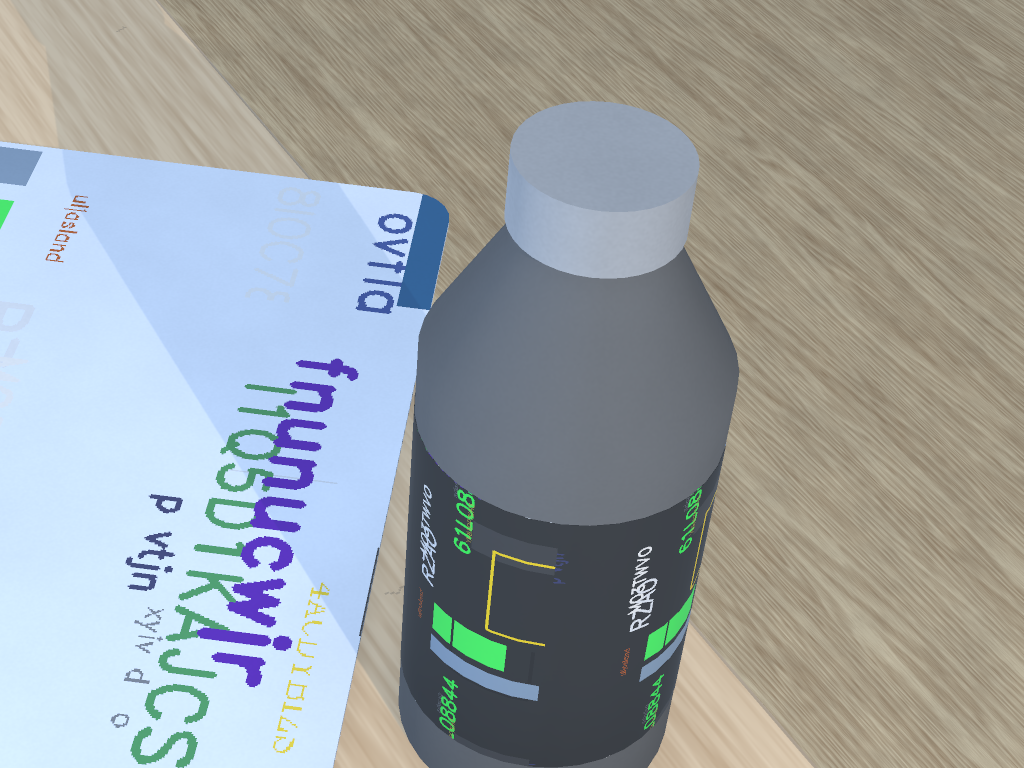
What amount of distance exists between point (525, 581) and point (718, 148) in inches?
71.66

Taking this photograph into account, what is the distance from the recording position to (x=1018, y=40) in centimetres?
232.7

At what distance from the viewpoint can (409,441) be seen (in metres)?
0.442

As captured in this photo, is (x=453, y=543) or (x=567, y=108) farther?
(x=453, y=543)

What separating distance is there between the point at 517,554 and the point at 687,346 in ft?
0.153

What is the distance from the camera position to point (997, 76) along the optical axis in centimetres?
226.1

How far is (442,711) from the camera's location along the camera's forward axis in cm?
35.8

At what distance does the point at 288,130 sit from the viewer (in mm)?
2067

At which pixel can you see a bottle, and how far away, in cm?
(565, 457), 30.3 cm

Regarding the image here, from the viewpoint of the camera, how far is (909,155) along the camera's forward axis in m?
2.122

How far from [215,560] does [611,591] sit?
0.116 m

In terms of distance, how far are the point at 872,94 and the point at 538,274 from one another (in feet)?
6.510

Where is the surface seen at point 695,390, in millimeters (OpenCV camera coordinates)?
(30, 1, 308)

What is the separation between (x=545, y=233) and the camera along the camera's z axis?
0.291 m

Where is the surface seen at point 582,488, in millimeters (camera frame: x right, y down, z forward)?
(12, 17, 306)

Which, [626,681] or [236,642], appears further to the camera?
[236,642]

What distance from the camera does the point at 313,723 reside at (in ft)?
1.238
